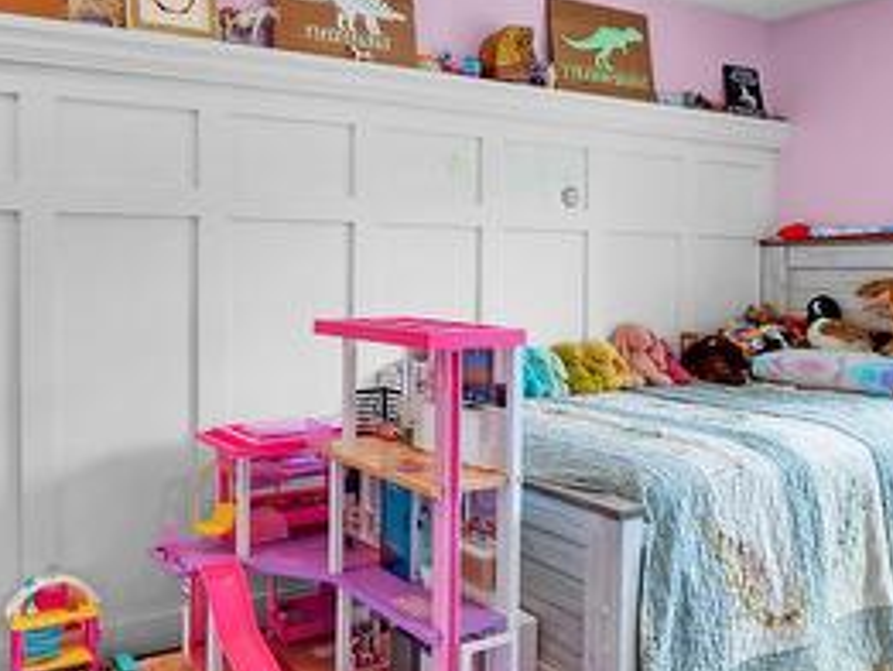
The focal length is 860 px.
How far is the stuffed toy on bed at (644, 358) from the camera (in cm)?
394.7
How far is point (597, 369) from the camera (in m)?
3.730
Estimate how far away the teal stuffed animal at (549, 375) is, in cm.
356.7
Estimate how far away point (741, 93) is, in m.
4.445
